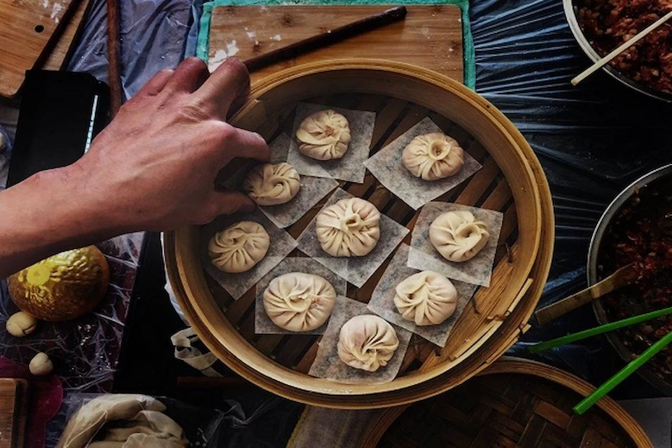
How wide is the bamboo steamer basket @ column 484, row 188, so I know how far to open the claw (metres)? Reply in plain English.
Something like 0.292m.
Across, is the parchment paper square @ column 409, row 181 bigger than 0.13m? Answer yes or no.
No.
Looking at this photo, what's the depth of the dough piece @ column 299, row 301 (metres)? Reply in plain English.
Somewhere near 0.714m.
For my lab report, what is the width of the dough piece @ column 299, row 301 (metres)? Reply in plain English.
My estimate is 0.058m.
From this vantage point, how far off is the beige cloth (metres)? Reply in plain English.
It's 0.760m away.
